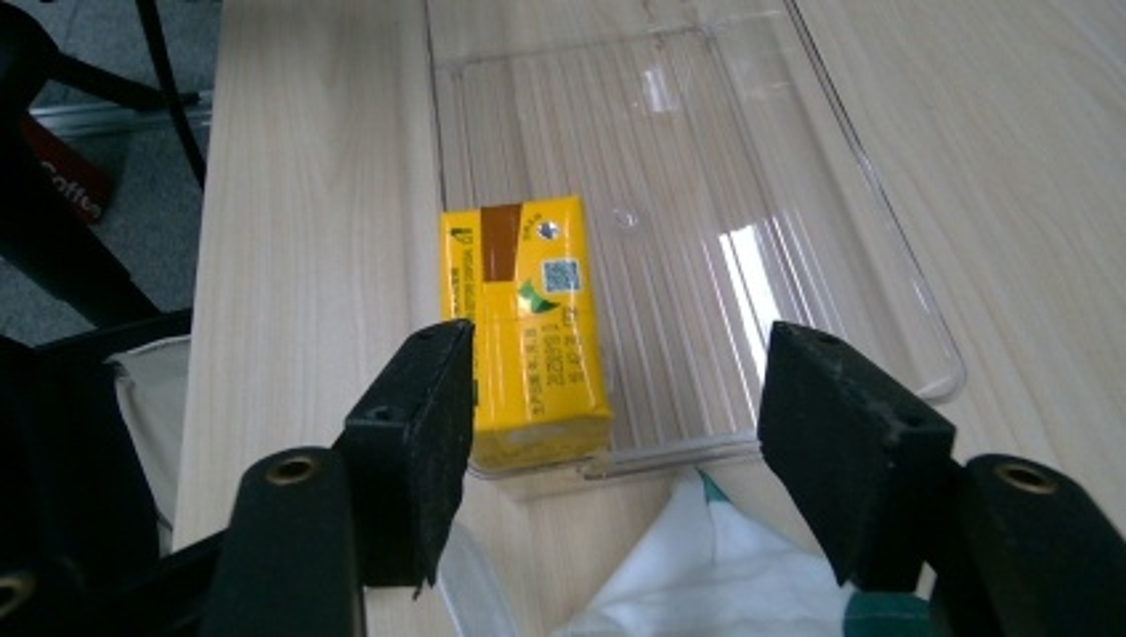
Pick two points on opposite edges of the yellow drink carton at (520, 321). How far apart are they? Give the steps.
Real span ≈ 7.3 cm
Edges: (505, 205), (539, 466)
Span in the image = √((539 - 505)² + (466 - 205)²) = 263 px
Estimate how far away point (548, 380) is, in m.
0.140
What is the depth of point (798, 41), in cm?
33.8
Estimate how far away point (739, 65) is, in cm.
33.1
